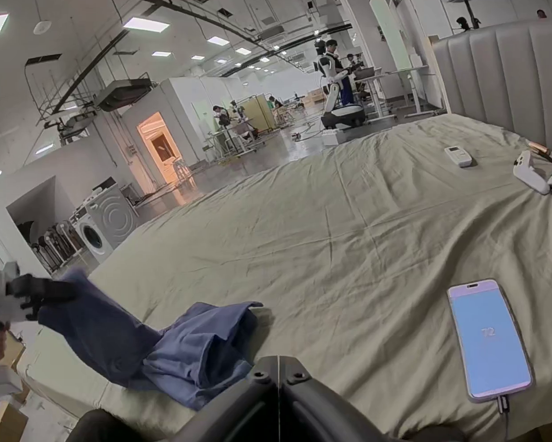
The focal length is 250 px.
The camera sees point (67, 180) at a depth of 562 centimetres.
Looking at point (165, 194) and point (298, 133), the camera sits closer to point (298, 133).
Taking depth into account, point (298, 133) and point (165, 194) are 359 centimetres apart.
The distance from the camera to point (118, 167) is 698 centimetres.
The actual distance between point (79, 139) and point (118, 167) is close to 164 centimetres.
